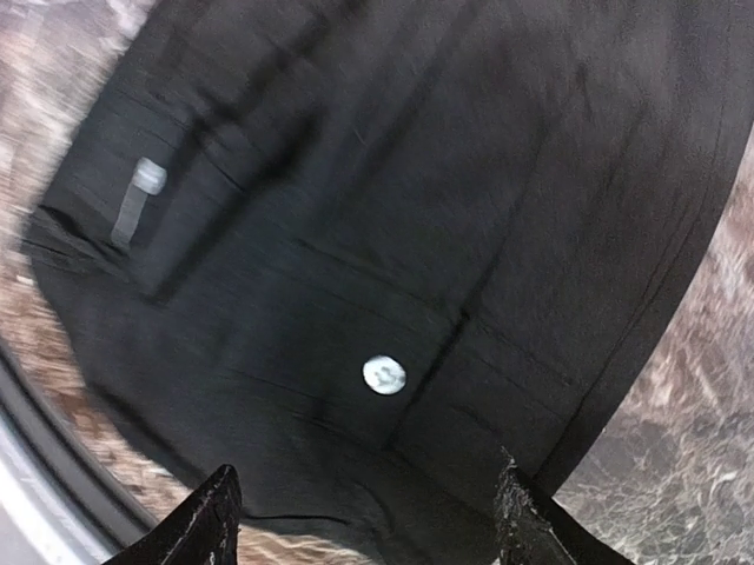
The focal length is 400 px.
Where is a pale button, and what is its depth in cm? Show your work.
Location: (383, 371)
Edges: (369, 360), (399, 390)
Apparent span = √((399 − 369)² + (390 − 360)²) = 42 px
True span ≈ 1.4 cm
Depth = focal length × true span ÷ apparent span = 400 × 1.4 ÷ 42 = 13.3 cm
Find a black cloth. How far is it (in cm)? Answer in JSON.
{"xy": [473, 191], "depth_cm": 12.2}
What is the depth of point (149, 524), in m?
0.15
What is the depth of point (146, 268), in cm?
14.8
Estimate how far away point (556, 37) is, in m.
0.12
